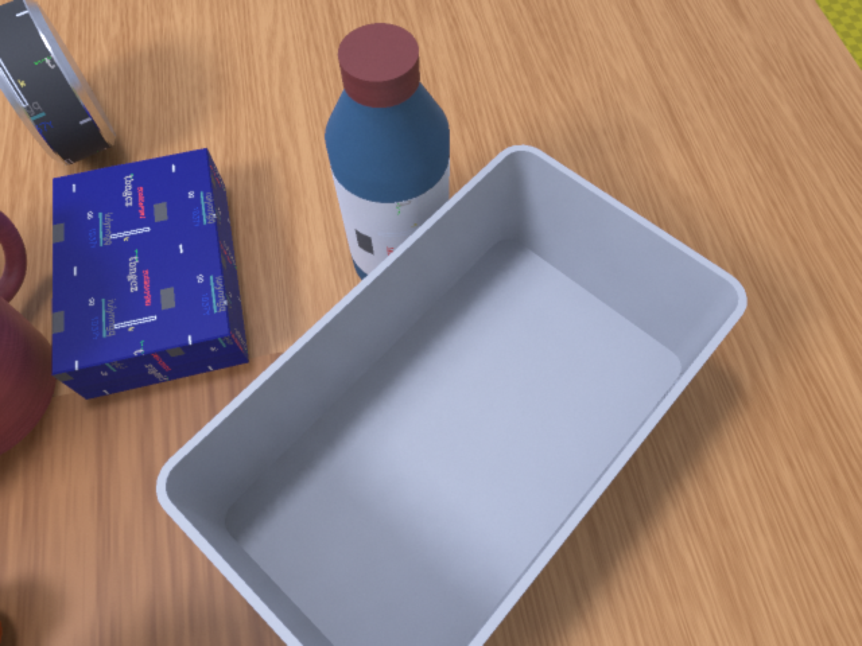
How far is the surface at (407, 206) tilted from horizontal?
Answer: about 90 degrees
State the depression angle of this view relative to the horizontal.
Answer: about 64 degrees
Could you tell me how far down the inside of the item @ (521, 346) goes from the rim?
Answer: about 7 cm
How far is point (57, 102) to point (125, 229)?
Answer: about 8 cm
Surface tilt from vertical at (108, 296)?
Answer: about 90 degrees
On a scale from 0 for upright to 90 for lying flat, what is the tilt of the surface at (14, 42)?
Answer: about 71 degrees
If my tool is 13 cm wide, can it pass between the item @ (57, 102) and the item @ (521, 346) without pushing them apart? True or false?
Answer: true
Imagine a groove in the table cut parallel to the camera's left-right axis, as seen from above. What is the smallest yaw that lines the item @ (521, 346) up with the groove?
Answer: about 48 degrees
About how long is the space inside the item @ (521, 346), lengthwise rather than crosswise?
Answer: about 21 cm
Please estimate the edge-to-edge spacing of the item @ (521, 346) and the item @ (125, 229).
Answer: about 5 cm
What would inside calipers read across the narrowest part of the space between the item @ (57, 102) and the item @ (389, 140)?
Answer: about 15 cm
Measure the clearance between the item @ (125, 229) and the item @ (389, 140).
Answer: about 6 cm
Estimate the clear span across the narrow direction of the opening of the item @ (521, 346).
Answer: about 12 cm
